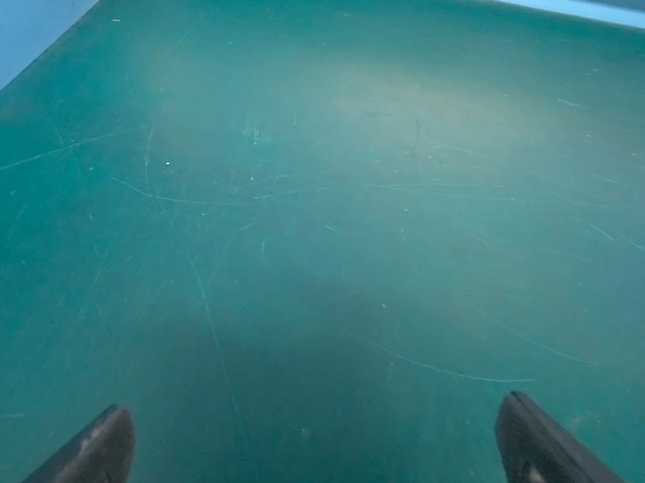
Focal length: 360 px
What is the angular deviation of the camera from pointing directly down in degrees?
30 degrees

